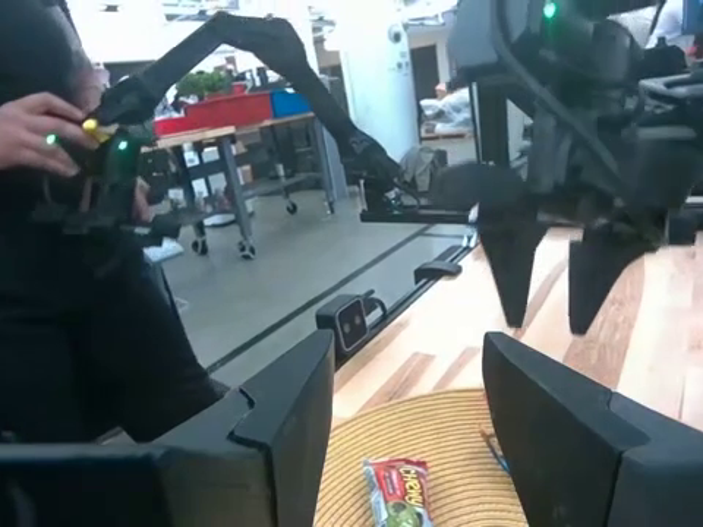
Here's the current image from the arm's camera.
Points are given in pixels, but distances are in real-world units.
Length of the straight line joining pixel x=410, y=314 and pixel x=273, y=92? Reply in plain English.
=> The direct distance between pixel x=410, y=314 and pixel x=273, y=92 works out to 343.3cm.
Is pixel x=267, y=265 in front of pixel x=596, y=79, as seen from the camera?
=> No
How distant is pixel x=239, y=114 from pixel x=267, y=265? Reply in plain English.
=> The distance from pixel x=267, y=265 to pixel x=239, y=114 is 114.1cm.
What's the as-the-crow-flies distance from pixel x=445, y=375 to pixel x=536, y=371? Reply in plain English.
=> The vector from pixel x=445, y=375 to pixel x=536, y=371 has a length of 34.8cm.
